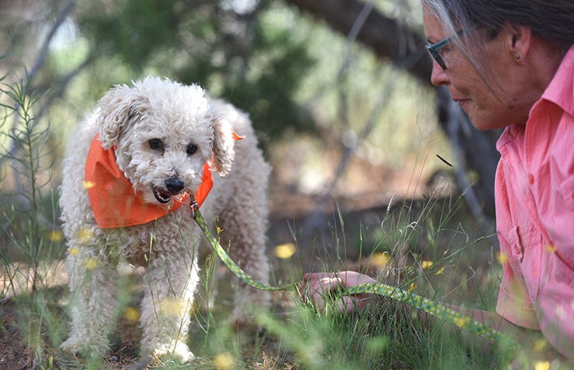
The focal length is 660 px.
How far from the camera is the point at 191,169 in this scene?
9.79 ft

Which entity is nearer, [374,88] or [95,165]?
[95,165]

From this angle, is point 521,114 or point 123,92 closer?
point 521,114

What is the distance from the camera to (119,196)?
9.92ft

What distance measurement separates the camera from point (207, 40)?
5.82 metres

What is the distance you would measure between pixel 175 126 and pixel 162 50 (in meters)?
2.58

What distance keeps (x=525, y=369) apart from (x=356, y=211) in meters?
5.06

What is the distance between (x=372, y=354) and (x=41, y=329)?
1.55 meters

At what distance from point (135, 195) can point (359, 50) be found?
450cm

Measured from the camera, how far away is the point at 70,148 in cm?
346

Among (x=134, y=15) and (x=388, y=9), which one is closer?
(x=134, y=15)

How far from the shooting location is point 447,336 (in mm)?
2568

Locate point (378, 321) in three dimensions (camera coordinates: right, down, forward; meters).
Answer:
(0.39, 0.57, 2.78)

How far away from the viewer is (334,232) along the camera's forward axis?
11.7 ft

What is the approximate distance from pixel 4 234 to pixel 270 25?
324 cm

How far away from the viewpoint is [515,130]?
105 inches

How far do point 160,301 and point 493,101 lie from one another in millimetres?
1718

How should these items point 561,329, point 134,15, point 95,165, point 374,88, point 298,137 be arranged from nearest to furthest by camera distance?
point 561,329
point 95,165
point 134,15
point 298,137
point 374,88

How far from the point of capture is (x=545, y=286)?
2332 millimetres

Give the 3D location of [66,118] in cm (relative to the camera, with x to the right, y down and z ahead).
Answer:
(-208, -62, 622)

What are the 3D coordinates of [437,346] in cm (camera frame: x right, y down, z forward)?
(60, 64, 262)

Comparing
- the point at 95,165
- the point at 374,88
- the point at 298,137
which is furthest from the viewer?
the point at 374,88

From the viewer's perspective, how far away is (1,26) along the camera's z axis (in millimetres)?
6918
